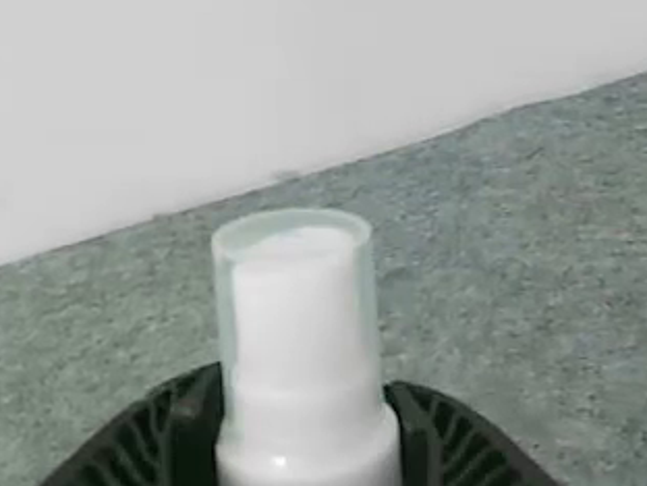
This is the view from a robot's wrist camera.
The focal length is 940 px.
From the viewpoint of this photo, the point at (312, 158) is 42.7 cm away.
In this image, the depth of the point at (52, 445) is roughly 33.9 cm.
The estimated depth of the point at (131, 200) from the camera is 43.0 cm.
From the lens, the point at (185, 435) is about 11.5 cm away.
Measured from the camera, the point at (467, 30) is 40.6 cm away.
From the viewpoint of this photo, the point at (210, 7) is 38.8 cm away.
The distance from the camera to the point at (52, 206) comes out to 42.7 cm.
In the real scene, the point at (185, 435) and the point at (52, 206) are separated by 33.2 cm, point to point.
